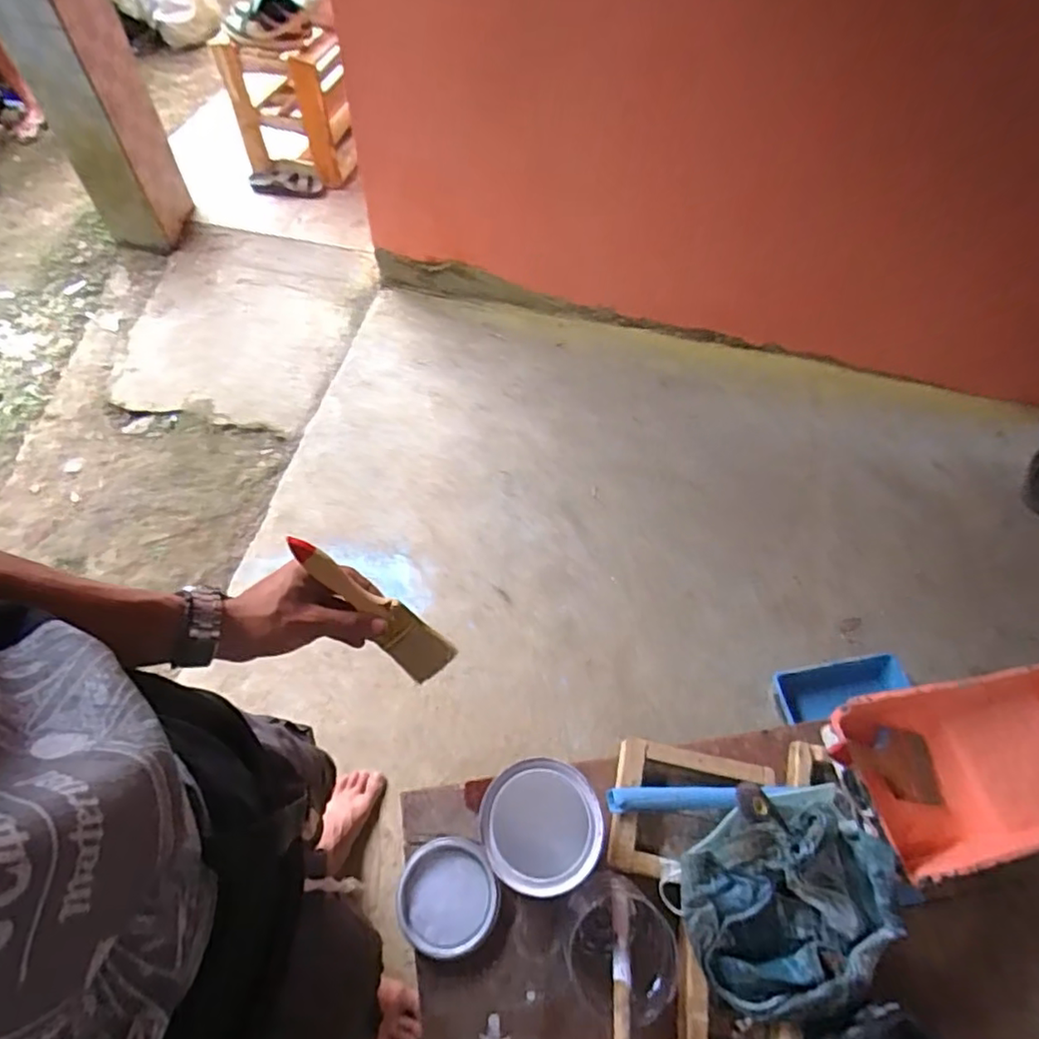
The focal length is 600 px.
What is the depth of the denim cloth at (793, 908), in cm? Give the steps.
Opposite edges: (765, 794), (765, 1021)
Actual size across the view ≈ 20.6 cm
Apparent size = 1021 - 794 = 227 px
Distance from the camera = focal length * actual size / apparent size = 600 * 20.6 / 227 = 54.4 cm
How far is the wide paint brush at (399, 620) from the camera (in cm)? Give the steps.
Opposite edges: (289, 536), (431, 678)
Actual size across the view ≈ 17.0 cm
Apparent size = sqrt((431 - 289)^2 + (678 - 536)^2) = 201 px
Distance from the camera = focal length * actual size / apparent size = 600 * 17.0 / 201 = 50.7 cm
